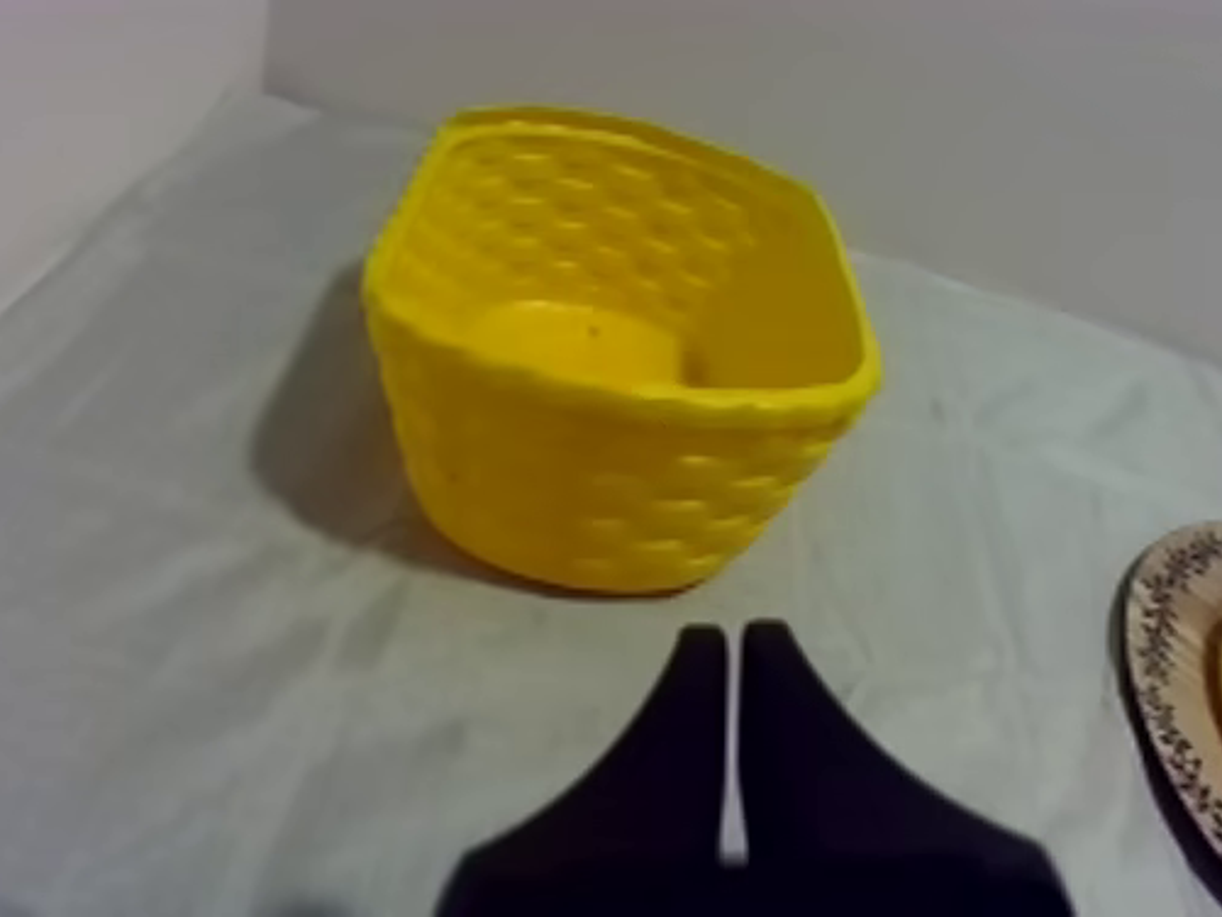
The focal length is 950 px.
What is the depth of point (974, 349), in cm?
62.6
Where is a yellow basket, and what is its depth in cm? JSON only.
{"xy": [620, 325], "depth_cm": 51.6}
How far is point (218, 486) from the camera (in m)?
0.354
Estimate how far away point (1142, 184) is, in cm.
65.0
